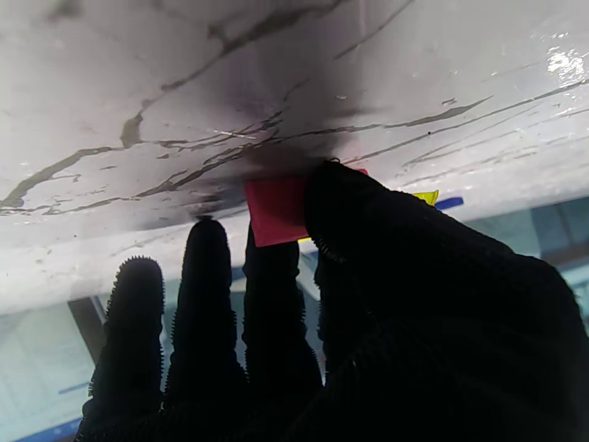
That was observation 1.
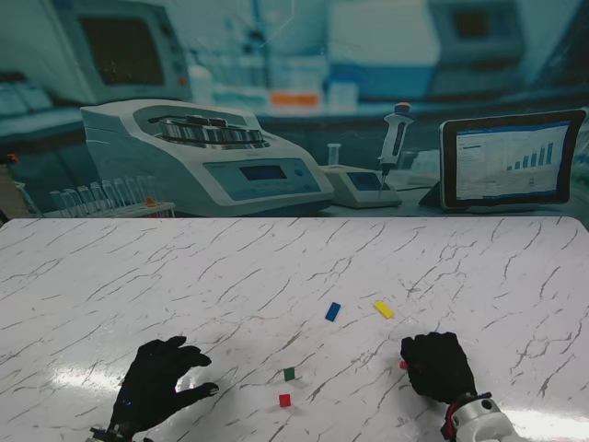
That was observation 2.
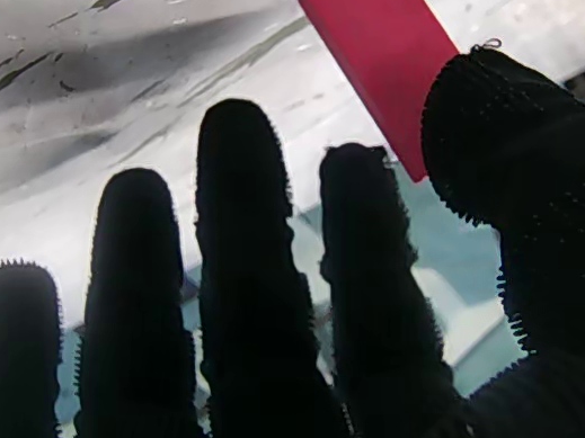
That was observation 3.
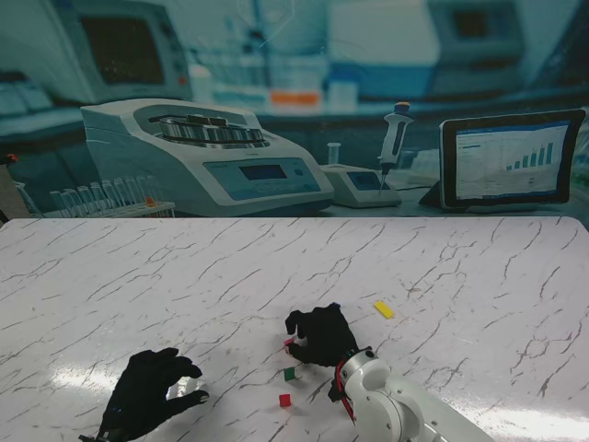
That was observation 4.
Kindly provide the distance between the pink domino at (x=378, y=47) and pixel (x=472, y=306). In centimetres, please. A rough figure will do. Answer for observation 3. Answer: around 73 centimetres
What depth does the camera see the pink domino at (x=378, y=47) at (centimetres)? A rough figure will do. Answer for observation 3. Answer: around 11 centimetres
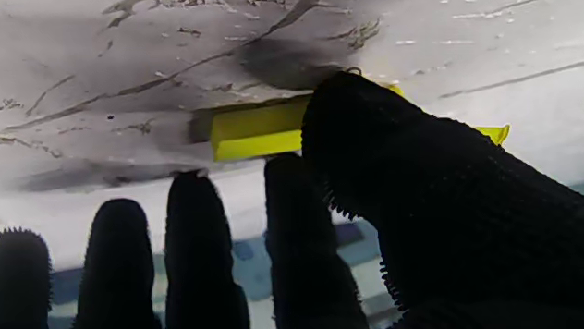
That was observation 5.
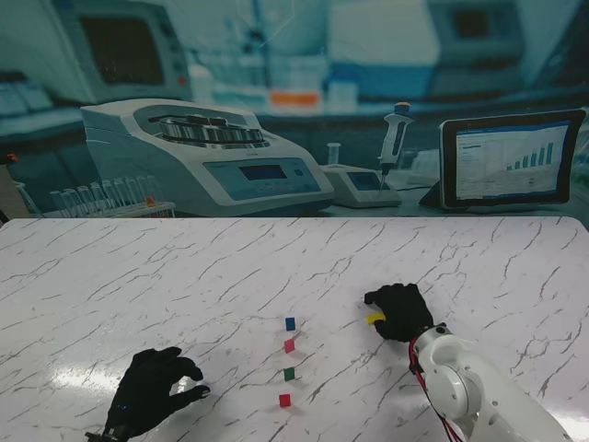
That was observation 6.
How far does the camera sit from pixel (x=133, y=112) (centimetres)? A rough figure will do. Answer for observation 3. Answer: around 12 centimetres
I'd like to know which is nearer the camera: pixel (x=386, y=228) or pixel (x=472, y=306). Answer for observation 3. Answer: pixel (x=386, y=228)
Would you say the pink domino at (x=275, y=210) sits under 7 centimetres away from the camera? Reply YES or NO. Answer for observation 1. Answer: NO
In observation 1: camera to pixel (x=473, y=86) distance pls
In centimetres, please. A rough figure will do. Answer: around 7 centimetres
